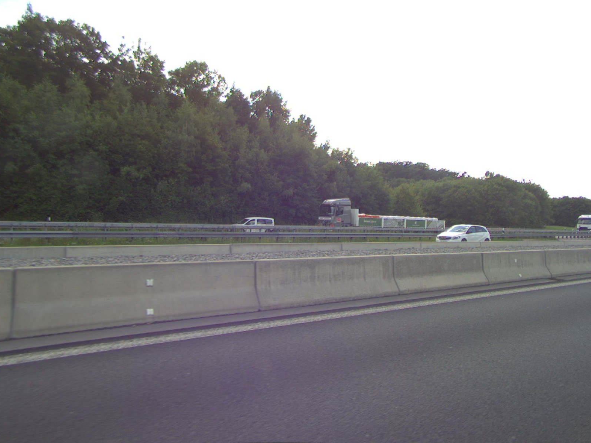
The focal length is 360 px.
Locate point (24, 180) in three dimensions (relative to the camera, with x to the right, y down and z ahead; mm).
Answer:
(-24611, -3559, 32149)

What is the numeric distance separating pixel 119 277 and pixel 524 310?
687 cm

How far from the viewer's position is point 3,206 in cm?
3145

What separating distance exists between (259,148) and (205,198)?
950cm

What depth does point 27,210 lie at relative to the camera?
103 feet

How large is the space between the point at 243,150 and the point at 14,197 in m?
23.7

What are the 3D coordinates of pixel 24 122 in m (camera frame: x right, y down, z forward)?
(-23.47, -8.25, 30.72)

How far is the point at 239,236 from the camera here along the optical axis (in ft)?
76.2

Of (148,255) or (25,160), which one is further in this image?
(25,160)

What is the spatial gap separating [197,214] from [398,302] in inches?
1391

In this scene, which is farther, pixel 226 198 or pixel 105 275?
pixel 226 198

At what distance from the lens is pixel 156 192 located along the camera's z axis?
37431 millimetres

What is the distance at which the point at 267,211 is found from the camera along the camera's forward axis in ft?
148

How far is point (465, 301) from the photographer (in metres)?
7.29

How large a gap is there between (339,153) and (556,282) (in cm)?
4633

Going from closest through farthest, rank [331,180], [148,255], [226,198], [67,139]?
[148,255] → [67,139] → [226,198] → [331,180]

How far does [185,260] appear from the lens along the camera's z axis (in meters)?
7.01

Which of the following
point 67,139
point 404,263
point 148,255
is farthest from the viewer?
point 67,139

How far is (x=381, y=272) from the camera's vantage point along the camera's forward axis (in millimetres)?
8217

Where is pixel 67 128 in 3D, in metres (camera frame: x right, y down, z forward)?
(-21.35, -8.36, 33.30)

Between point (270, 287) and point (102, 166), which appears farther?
point (102, 166)

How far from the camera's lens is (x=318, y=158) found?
53.1 m

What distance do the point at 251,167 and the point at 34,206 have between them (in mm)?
22230
